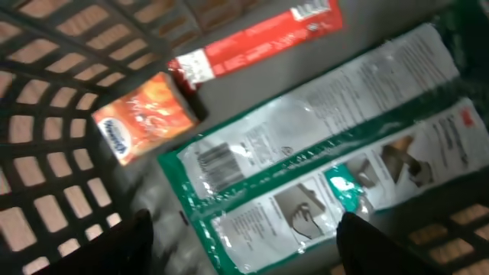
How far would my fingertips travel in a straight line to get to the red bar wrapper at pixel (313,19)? ~0.188 m
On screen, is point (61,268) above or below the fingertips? below
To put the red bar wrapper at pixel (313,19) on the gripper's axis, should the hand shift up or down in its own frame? up
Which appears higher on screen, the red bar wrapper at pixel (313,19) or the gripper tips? the red bar wrapper at pixel (313,19)
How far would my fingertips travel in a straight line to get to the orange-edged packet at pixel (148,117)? ~0.141 m
